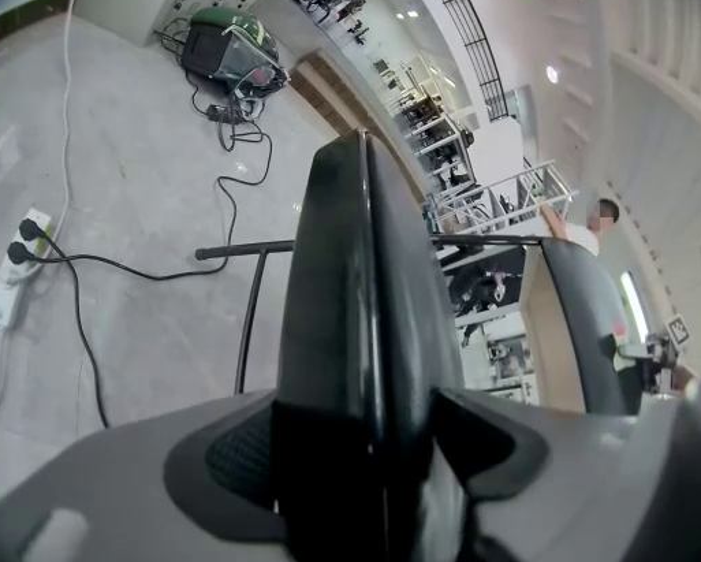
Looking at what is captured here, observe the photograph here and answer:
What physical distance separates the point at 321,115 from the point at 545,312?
169.8 cm

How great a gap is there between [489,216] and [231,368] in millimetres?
2843

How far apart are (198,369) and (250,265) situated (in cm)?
28.1

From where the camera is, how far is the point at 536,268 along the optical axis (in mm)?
685

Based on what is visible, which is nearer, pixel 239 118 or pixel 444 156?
pixel 239 118

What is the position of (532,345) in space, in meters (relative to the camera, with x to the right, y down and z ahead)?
(1.093, 0.384, 0.948)

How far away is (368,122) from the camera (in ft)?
4.609

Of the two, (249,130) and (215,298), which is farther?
(249,130)

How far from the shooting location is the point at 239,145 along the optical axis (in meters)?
0.577

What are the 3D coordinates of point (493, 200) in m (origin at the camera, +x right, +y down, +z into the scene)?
(1.804, -1.044, 2.181)

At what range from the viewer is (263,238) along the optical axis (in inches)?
22.61

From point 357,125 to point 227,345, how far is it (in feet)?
5.261

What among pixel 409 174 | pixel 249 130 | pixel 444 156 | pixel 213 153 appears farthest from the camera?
pixel 444 156

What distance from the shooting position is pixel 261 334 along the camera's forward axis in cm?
48.8

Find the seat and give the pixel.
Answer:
[362,349]

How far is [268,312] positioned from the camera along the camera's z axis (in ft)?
1.713

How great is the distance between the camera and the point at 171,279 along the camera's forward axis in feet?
1.160

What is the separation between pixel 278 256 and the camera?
59.8 cm
